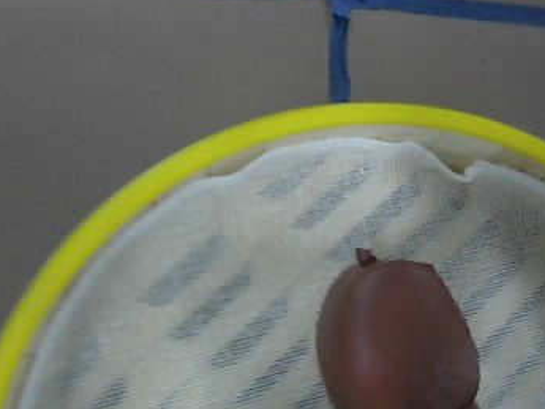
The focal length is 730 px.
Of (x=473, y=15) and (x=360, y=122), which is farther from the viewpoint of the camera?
(x=473, y=15)

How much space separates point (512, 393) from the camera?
11.07 inches

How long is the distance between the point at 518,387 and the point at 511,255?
5.6cm

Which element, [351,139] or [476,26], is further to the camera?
[476,26]

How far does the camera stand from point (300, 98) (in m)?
0.35

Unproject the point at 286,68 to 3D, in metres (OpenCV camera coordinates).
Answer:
(0.007, -0.063, 0.353)

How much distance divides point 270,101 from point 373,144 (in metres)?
0.07

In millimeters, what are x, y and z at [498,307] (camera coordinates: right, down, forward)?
(94, 42, 296)

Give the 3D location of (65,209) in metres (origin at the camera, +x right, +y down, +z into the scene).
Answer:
(-0.089, 0.003, 0.333)

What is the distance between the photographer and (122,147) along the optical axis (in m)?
0.34

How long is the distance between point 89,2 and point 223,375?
18.1 centimetres

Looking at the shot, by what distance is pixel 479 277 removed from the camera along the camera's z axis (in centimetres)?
30.0

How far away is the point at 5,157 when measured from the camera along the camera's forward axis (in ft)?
1.10

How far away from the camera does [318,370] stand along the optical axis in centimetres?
28.0

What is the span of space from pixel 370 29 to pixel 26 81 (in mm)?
159

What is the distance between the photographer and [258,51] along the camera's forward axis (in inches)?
13.90

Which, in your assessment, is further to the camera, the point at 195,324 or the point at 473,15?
the point at 473,15

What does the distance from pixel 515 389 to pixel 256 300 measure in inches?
4.36

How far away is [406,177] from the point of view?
30.5cm

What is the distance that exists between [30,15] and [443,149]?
0.19 meters

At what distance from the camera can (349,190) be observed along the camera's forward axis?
304 millimetres
